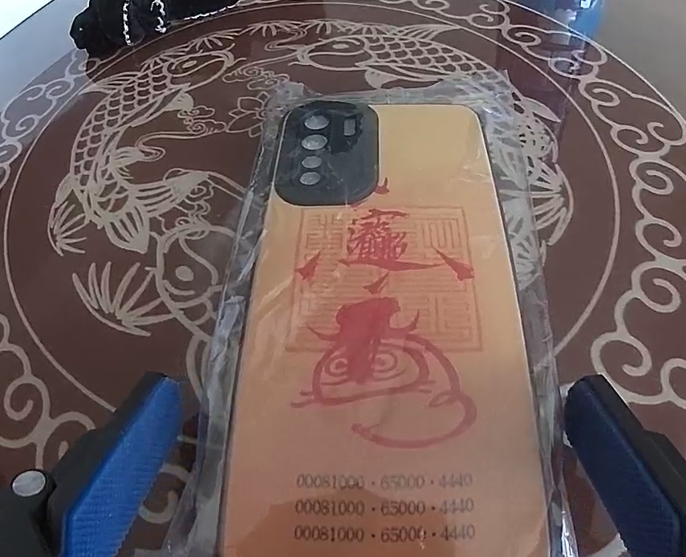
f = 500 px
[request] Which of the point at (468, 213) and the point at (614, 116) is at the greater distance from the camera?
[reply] point at (614, 116)
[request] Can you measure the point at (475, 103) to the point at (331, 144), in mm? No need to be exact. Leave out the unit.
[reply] 71
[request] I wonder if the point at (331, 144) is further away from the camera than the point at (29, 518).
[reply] Yes.
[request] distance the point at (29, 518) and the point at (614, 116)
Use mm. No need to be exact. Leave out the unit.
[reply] 233
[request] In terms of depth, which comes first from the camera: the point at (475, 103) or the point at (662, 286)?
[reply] point at (662, 286)
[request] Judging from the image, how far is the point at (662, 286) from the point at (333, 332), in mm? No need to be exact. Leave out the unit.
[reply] 106
